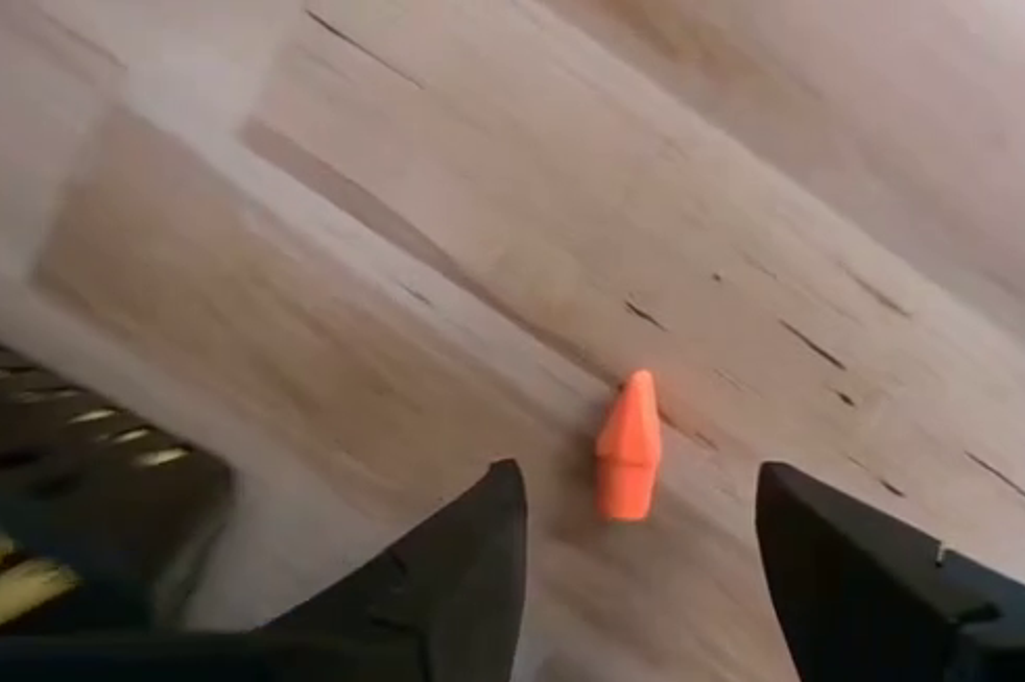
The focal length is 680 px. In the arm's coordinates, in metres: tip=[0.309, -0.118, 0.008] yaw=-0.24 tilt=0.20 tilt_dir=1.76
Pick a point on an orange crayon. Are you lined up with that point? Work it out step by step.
Orange crayon: at (629, 447)
Going straight down, the gripper lands at: (654, 470)
Error right in the picture ≈ -0.005 m
Error up in the picture ≈ 0.004 m
Picture right, in the arm's axes = (cos(yaw), sin(yaw)) = (cos(-0.24), sin(-0.24)) = (0.971, -0.238)
Picture up, in the arm's axes = (-sin(yaw), cos(yaw)) = (0.238, 0.971)
Move = error right * picture right + error up * picture up = -0.005 * (0.971, -0.238) + 0.004 * (0.238, 0.971) = (-0.004, 0.005) m
New position = tip + move = (0.309, -0.118) + (-0.004, 0.005) = (0.305, -0.113) m
Distance to move = sqrt((-0.004)^2 + 0.005^2) = 0.006 m
Lined up (within 0.02 m)? 0.006 < 0.02, so yes
